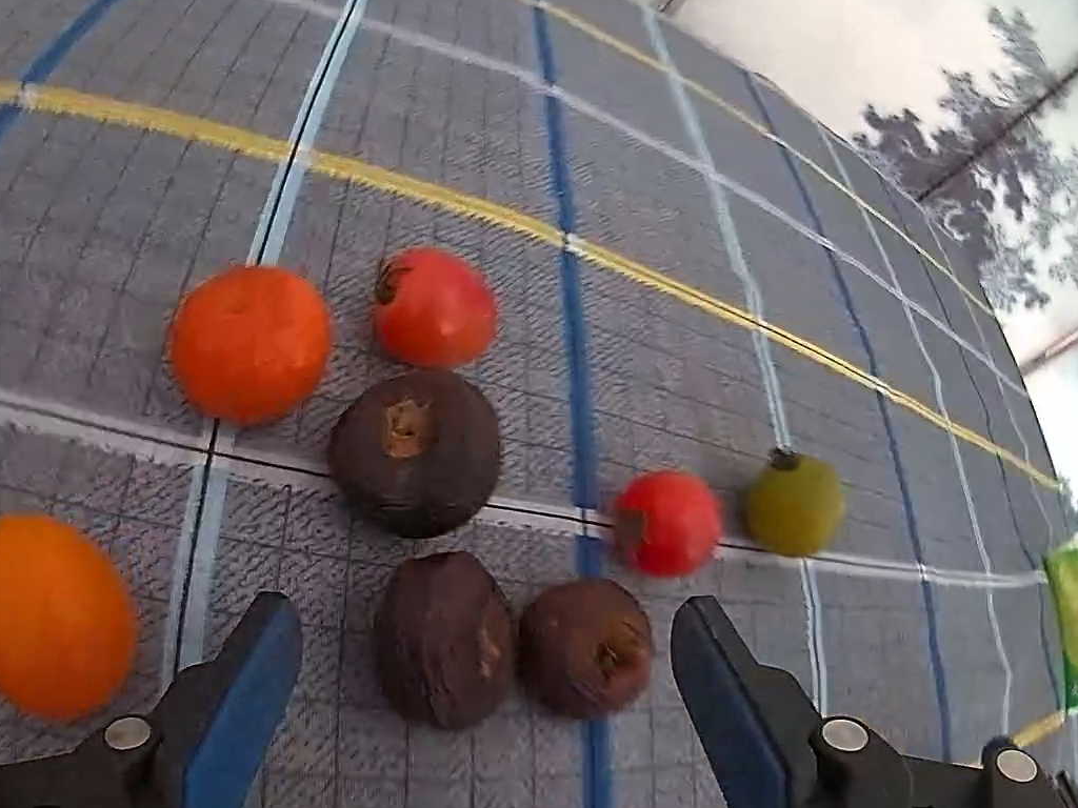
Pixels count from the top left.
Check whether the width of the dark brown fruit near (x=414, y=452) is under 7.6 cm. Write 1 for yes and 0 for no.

1

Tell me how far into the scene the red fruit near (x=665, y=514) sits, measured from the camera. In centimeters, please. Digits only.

16.7

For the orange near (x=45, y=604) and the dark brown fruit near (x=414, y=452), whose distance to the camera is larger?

dark brown fruit

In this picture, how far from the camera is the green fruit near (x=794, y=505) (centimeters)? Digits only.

19.2

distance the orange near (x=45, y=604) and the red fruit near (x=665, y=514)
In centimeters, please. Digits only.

14.6

